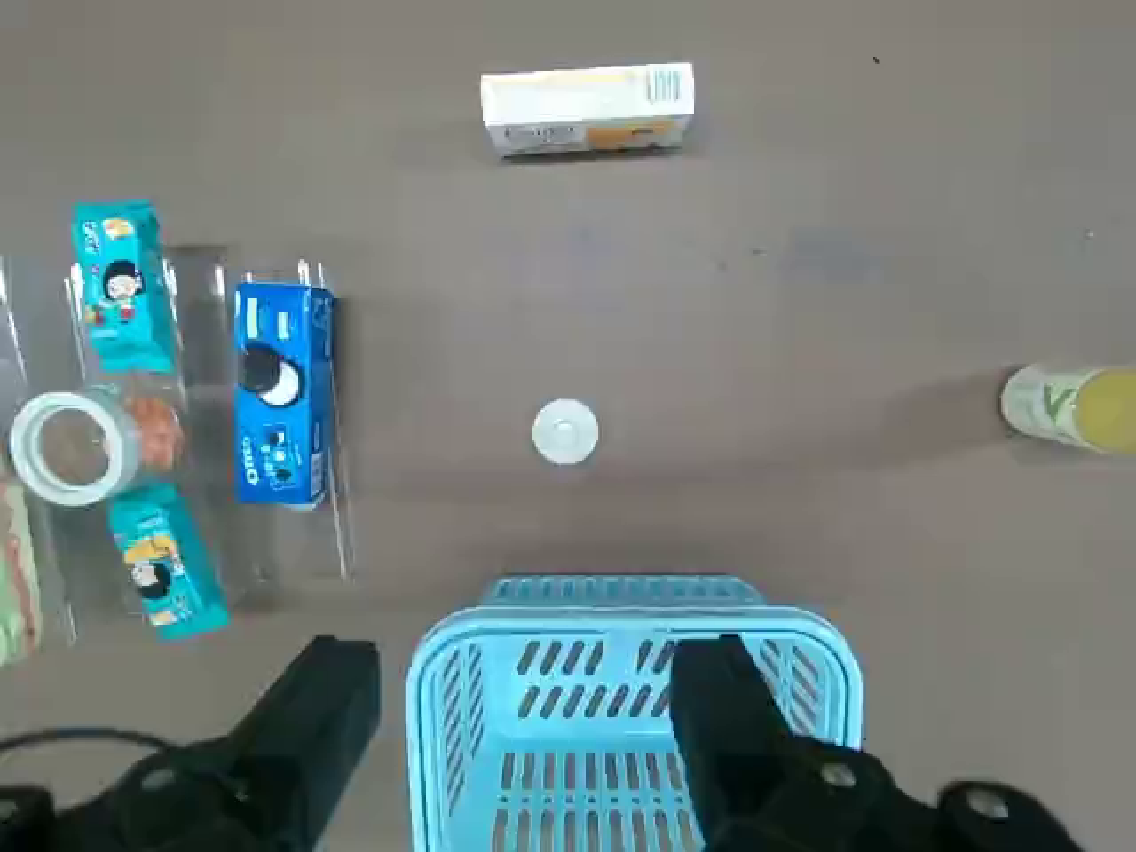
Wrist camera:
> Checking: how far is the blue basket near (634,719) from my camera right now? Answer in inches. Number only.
26.3
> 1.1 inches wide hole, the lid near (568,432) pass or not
no
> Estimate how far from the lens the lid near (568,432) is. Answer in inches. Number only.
24.8
